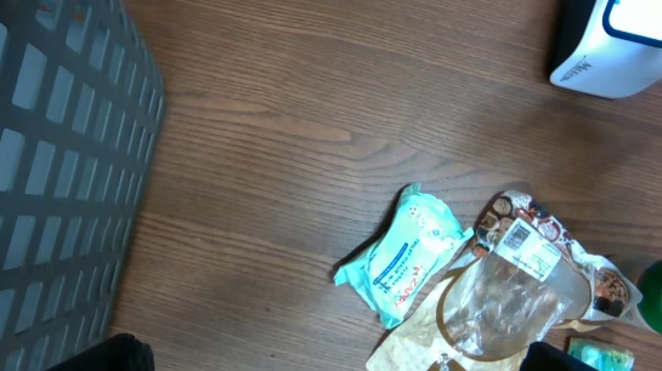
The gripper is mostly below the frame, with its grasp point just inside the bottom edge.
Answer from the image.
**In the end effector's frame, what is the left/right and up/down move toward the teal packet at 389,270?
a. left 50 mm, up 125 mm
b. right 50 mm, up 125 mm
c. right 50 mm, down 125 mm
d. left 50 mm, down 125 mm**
c

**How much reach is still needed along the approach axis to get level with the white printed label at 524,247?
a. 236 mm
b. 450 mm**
a

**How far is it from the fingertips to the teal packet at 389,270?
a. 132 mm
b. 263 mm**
b

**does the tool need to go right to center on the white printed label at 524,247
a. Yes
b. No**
a

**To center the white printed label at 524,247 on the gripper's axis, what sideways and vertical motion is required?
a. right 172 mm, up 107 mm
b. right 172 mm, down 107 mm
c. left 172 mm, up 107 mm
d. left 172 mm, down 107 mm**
b

